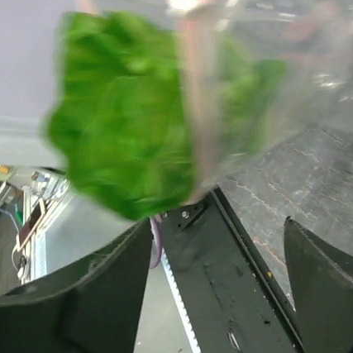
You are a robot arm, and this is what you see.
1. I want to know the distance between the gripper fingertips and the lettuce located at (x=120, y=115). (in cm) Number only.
6.8
